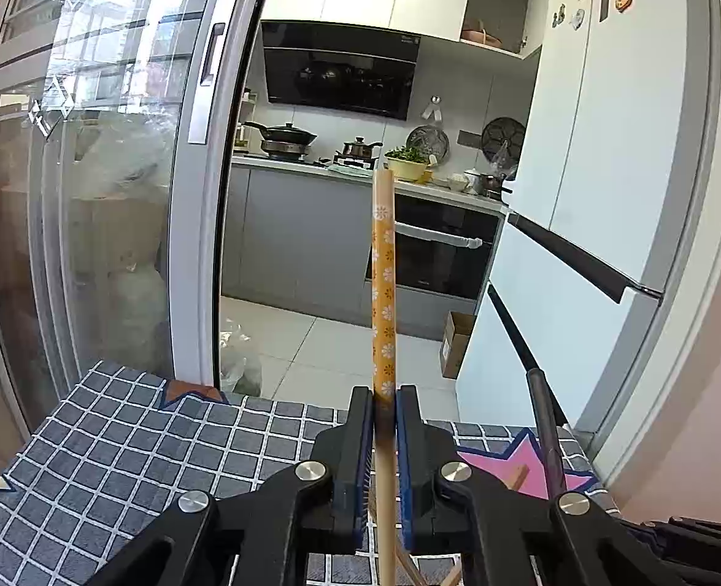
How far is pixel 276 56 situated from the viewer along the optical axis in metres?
1.863

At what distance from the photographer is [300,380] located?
1504 millimetres

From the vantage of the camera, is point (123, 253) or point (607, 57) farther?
point (607, 57)

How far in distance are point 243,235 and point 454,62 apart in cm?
158.6

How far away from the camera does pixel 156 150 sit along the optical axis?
419mm

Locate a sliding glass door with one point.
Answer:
(94, 156)

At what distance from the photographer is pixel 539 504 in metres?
0.067

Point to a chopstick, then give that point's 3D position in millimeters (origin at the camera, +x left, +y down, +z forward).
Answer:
(383, 280), at (-8, -5, 136)

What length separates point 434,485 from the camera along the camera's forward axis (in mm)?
75

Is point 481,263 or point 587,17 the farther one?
point 481,263

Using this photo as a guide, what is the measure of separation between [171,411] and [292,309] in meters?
1.609

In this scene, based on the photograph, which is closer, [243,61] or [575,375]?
[243,61]

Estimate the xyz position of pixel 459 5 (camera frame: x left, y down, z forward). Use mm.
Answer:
(-480, -1500, 1498)

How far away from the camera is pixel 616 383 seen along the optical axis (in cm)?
51.5

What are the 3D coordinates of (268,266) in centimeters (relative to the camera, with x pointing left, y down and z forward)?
(49.2, -14.1, 197.9)

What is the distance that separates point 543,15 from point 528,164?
106.1cm

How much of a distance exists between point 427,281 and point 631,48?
150.2 cm

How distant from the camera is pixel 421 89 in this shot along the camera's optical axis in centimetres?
201.8

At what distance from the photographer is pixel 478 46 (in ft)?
5.258
